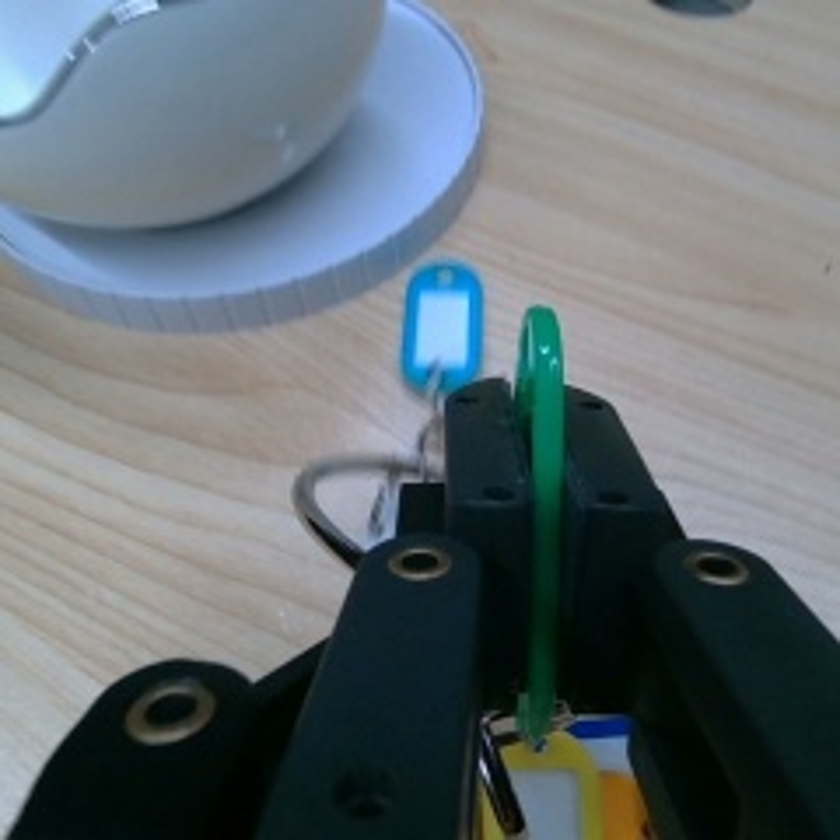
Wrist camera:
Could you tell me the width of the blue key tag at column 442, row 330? Probably around 2.1 cm.
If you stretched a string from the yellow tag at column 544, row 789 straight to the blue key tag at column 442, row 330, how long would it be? Just about 11.3 cm.
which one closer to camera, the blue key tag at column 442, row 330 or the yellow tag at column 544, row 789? The closer one is the yellow tag.
